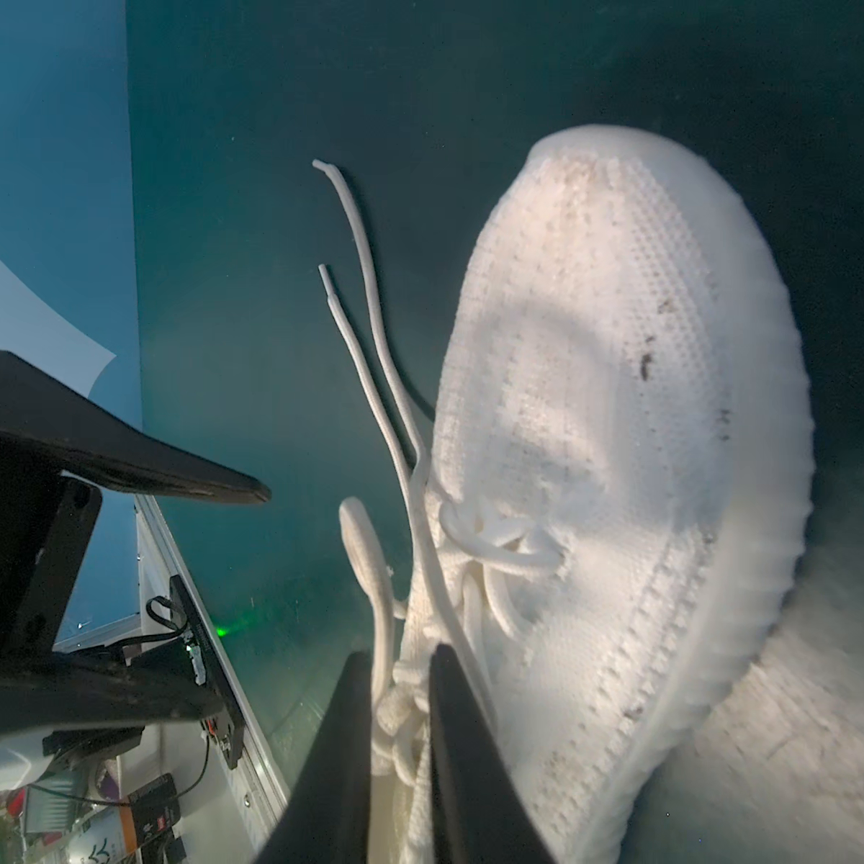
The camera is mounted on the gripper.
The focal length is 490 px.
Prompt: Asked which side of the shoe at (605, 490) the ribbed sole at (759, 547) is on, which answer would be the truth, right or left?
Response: Right

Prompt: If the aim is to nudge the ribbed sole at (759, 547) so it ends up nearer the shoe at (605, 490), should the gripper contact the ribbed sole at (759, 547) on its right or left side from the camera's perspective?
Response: Right

